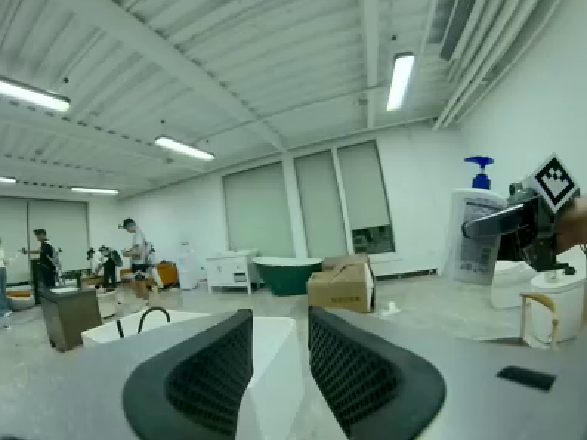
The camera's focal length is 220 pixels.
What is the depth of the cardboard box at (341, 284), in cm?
266.3
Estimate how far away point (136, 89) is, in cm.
213.6
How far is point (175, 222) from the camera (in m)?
5.40
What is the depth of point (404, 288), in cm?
304.4
